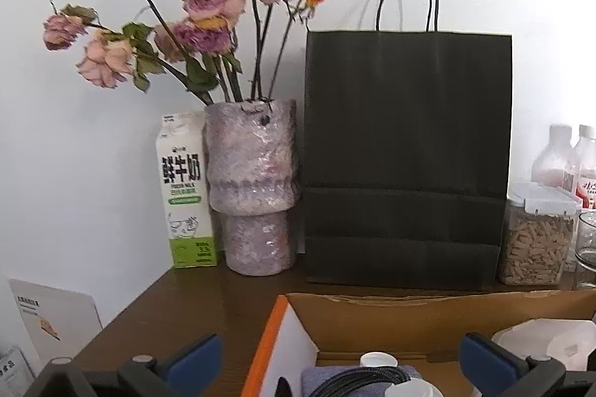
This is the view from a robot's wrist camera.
If the white bottle cap at (374, 357) and the vase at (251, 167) traded places, would the vase end up to the left or right of the white bottle cap at (374, 357)?
a: right
b: left
-> a
Would the camera flash's light be stronger by the time it reached the white bottle cap at (374, 357) than at the vase?
a: yes
b: no
-> a
From the camera's view, to catch the white bottle cap at (374, 357) before it topples sideways into the vase, put the support on its left or right side?
a: right
b: left
-> b
Suppose a lens blur is added that grows stronger with distance from the camera. Which of the white bottle cap at (374, 357) or the vase would be more blurred?
a: the white bottle cap
b: the vase
-> b
